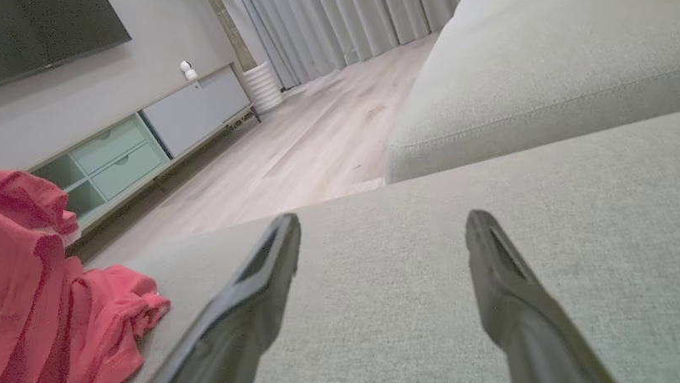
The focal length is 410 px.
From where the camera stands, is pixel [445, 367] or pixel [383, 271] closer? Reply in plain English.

Looking at pixel [445, 367] and pixel [383, 271], what sits nearer the lens is pixel [445, 367].

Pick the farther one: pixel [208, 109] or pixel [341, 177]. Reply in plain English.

When pixel [208, 109] and pixel [341, 177] are compared by camera distance, the farther is pixel [208, 109].

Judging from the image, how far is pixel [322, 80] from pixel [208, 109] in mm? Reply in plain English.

In the real scene, pixel [322, 80] and pixel [208, 109] are separated by 1290 millimetres, point to point.

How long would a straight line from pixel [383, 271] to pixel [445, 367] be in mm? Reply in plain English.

From pixel [383, 271] to pixel [445, 367] it is 94 millimetres.

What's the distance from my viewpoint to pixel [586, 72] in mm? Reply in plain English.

The camera sees pixel [586, 72] at a depth of 505 millimetres.

